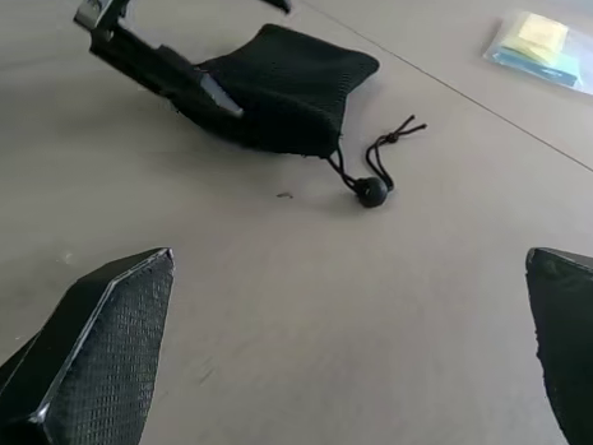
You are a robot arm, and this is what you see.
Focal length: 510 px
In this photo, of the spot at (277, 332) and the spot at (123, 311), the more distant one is the spot at (277, 332).
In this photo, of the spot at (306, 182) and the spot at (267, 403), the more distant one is the spot at (306, 182).
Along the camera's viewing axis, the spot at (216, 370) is 18 cm out.
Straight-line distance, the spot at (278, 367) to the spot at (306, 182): 11 cm.
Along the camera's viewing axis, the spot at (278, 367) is 18 cm out.
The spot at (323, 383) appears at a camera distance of 18 cm.
